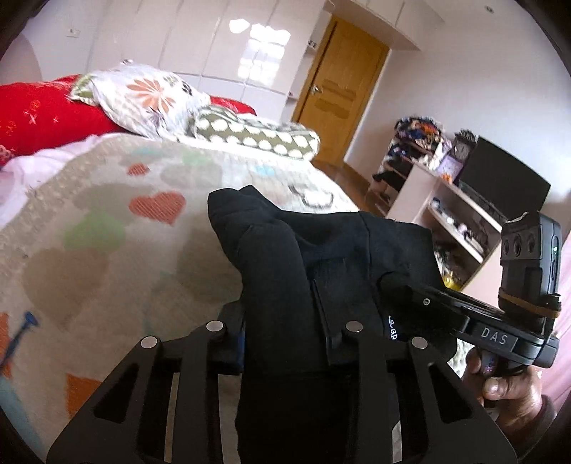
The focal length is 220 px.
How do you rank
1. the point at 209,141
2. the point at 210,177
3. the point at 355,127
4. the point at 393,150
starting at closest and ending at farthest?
the point at 210,177 → the point at 209,141 → the point at 393,150 → the point at 355,127

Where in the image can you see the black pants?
[307, 271]

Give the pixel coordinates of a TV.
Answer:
(500, 186)

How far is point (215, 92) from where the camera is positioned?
5.352 feet

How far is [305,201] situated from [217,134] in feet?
1.149

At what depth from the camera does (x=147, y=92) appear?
17.93 inches

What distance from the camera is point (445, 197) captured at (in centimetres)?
132.1

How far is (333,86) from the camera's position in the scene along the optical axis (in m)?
2.352

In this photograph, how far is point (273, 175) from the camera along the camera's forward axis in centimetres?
50.9

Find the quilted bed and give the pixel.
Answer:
(93, 228)

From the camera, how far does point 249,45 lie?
1.417m

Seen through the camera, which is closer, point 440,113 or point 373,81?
point 440,113

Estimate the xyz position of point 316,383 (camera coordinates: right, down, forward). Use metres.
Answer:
(0.013, 0.058, 0.071)

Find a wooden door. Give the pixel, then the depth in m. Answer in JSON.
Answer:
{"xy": [339, 93], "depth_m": 2.435}

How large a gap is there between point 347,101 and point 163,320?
3186mm

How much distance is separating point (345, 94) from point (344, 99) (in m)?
0.077

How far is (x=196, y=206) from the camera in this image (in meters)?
0.326

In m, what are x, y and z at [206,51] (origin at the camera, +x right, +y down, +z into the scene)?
(-0.675, -1.601, 1.347)

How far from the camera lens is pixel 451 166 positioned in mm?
1400

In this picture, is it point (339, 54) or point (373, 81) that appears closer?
point (339, 54)

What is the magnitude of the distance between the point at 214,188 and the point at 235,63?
1848 mm
